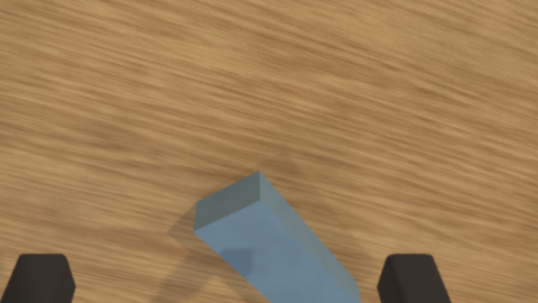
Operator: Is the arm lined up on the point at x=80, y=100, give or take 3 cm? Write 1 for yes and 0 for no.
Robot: 0
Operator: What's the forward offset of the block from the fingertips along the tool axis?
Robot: The block is 5.0 cm ahead.
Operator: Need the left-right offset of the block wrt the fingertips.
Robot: 1.9 cm right, roughly.
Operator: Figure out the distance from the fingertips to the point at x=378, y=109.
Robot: The point at x=378, y=109 is 8.4 cm away.
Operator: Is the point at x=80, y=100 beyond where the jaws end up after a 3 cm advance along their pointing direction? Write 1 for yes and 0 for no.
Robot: 1
